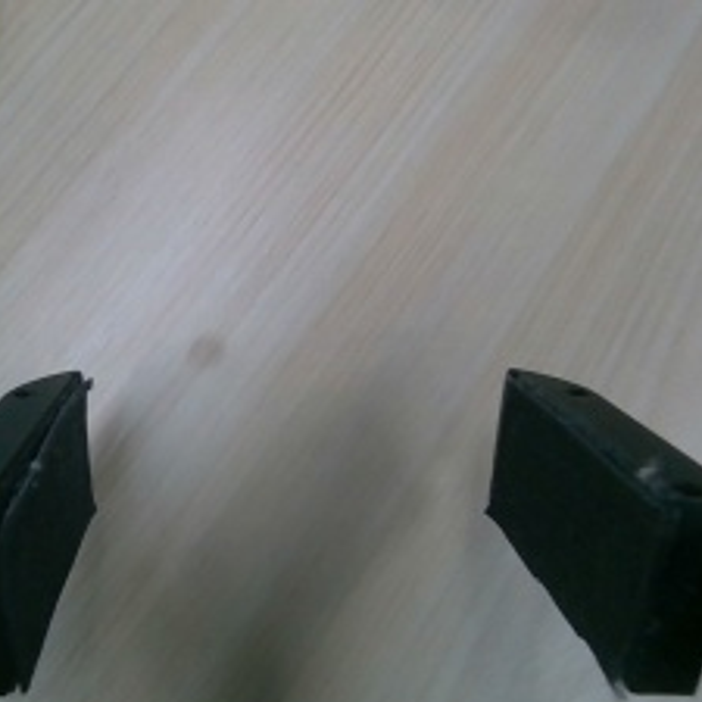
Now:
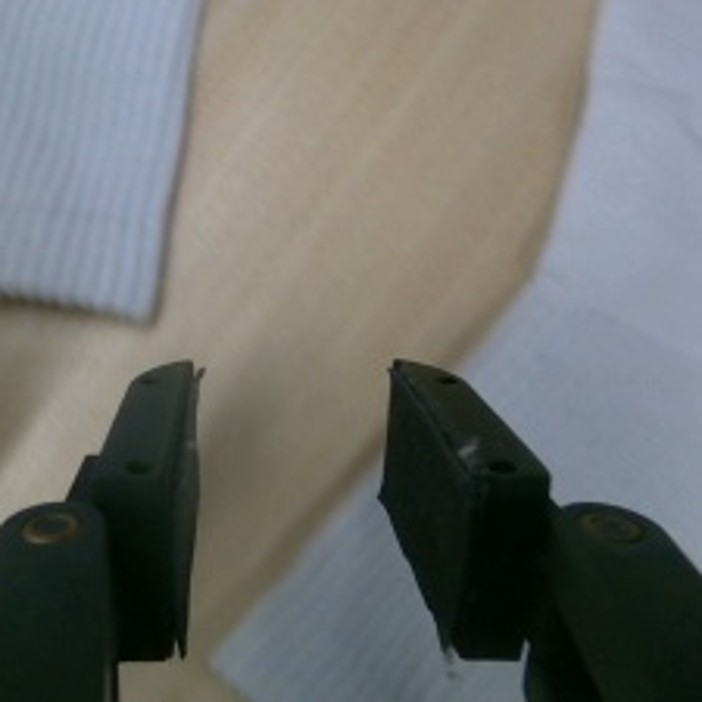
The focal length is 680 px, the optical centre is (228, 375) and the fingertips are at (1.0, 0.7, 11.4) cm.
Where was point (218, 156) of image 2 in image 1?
[0, 80]
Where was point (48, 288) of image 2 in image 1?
out of view
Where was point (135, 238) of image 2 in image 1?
out of view
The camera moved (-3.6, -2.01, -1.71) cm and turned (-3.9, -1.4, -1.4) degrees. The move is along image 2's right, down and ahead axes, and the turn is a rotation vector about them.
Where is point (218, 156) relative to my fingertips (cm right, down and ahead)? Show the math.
In image 1: (0, 80)
Lens distortion: small
Corrected for the turn = (0, 80) rotated by (3.9, 1.4, 1.4) degrees = (19, 20)
Shift in x = 19 - 218 = -199 px
Pixels from centre = 19 - 228 = -209 px
Depth = (focal length * move right - pixels from centre * move ahead) / shift = (680 * (-3.6) - (-209) * (-1.71)) / (-199) = (-2448 - 357.39) / (-199) = -2805.39 / (-199) = 14.1 cm
Right of the camera = (x - centre x) * depth / focal length = (218 - 228) * 14.1 / 680 = -0.2 cm
Down from the camera = (y - centre y) * depth / focal length = (156 - 375) * 14.1 / 680 = -4.5 cm
From the fingertips = (right, down, depth) - fingertips = (-0.2, -4.5, 14.1) - (1.0, 0.7, 11.4) = (-1.2, -5.2, 2.7) cm
Is that point where the fingertips would close? no
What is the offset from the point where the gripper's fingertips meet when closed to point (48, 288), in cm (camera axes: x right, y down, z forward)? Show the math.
In image 1: out of view, so can't triangulate
Estimated depth ≈ 13.6 cm
Right of the camera = (x - centre x) * depth / focal length = (48 - 228) * 13.6 / 680 = -3.6 cm
Down from the camera = (y - centre y) * depth / focal length = (288 - 375) * 13.6 / 680 = -1.7 cm
From the fingertips = (right, down, depth) - fingertips = (-3.6, -1.7, 13.6) - (1.0, 0.7, 11.4) = (-4.6, -2.4, 2.2) cm
Is that point where the fingertips would close? no
